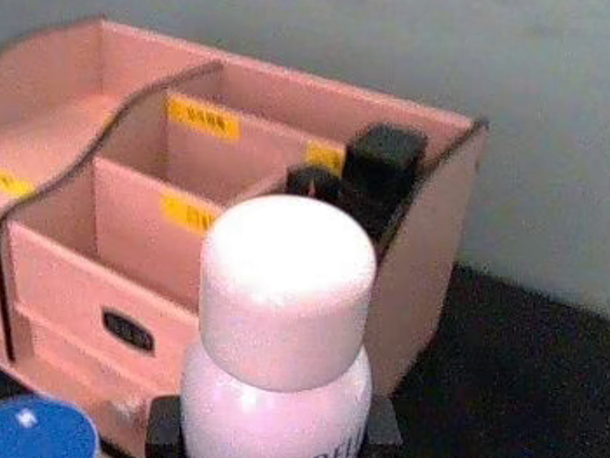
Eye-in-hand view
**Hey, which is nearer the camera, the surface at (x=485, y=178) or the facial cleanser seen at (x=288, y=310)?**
The facial cleanser seen at (x=288, y=310)

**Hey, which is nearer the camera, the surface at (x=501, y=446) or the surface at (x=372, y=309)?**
The surface at (x=372, y=309)

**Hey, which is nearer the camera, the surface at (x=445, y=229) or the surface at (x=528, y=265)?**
The surface at (x=445, y=229)

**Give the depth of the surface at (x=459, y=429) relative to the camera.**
~359 millimetres

